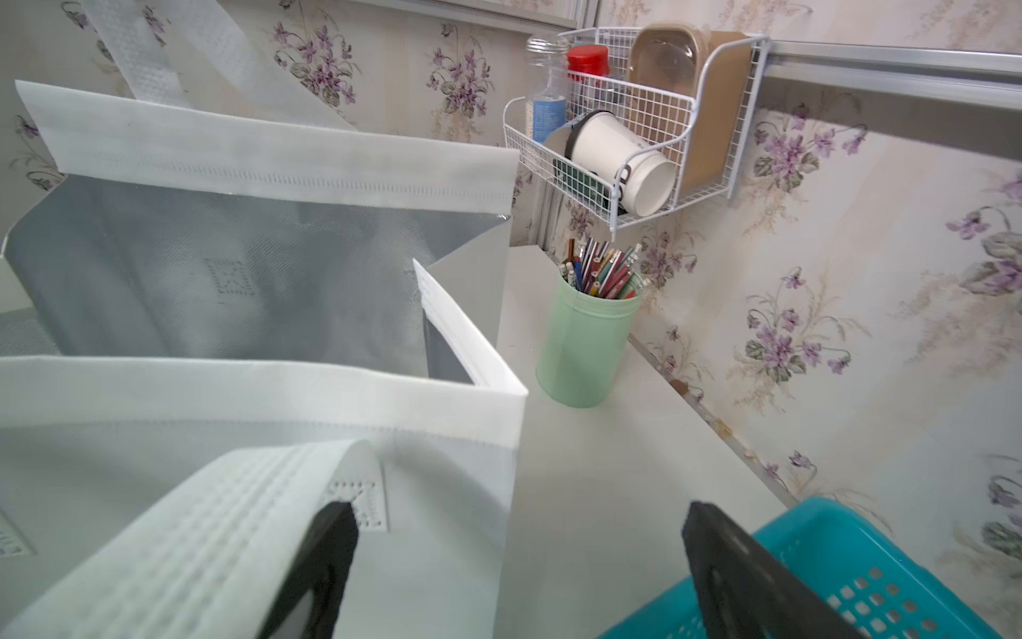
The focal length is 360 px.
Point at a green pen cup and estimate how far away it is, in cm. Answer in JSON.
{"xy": [591, 322], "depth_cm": 39.7}
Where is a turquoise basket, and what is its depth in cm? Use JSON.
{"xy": [881, 591], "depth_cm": 26.4}
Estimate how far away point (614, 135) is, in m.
0.411
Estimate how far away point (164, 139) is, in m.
0.168
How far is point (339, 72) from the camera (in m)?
0.569
